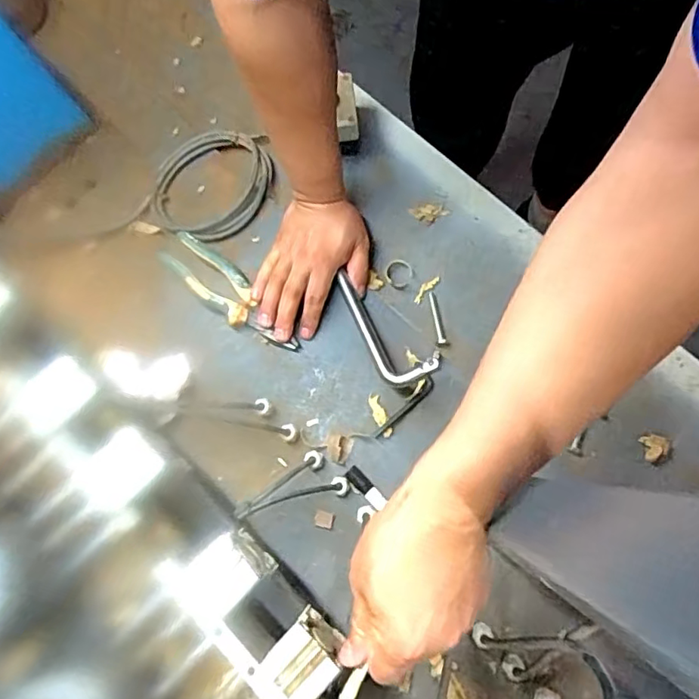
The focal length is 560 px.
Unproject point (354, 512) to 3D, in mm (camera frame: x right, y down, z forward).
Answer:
(5, 172, 598)

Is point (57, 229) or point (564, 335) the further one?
point (57, 229)

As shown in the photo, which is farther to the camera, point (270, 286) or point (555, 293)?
point (270, 286)

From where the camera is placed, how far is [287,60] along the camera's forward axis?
17.38 inches

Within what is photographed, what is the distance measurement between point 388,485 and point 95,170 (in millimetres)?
532

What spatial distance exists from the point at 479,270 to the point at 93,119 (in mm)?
533

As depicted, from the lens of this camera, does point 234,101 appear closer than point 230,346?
No

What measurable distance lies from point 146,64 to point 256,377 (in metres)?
0.471

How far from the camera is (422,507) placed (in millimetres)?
337

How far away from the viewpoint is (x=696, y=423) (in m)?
0.638

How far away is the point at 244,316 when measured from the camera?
2.076 ft

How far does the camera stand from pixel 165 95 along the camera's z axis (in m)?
0.729

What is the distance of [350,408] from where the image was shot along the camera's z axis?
0.623 metres

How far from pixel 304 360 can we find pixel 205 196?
238mm

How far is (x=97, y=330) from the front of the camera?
2.104 ft

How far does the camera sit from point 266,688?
1.333ft

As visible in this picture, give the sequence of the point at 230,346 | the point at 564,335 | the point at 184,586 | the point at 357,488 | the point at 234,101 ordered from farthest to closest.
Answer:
the point at 234,101 > the point at 230,346 > the point at 357,488 > the point at 184,586 > the point at 564,335

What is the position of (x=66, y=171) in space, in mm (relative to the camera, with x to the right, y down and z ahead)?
(-358, -225, 697)

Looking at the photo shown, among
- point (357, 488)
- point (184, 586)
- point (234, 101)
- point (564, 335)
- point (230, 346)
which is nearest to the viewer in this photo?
point (564, 335)

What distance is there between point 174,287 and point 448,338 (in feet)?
1.088

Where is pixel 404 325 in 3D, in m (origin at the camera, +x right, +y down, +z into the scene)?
(0.063, -0.028, 0.645)

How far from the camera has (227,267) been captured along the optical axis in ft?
2.129

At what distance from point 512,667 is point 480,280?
0.402 meters
